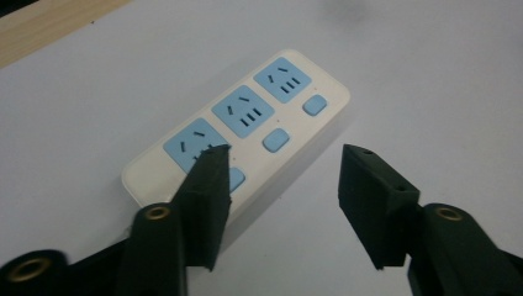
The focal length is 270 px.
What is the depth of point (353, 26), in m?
0.278
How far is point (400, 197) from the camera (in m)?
0.070
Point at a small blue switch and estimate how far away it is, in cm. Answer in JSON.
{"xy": [276, 138], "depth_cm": 18.3}
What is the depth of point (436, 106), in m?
0.239
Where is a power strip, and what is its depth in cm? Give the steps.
Position in the image: (271, 114)
Edge pixels: (210, 104), (270, 182)
Size in pixels = √((270 − 210)² + (182 − 104)²) = 98 px
Physical size ≈ 7.1 cm
Distance from the camera = focal length × physical size ÷ size in pixels = 270 × 7.1 ÷ 98 = 19.6 cm
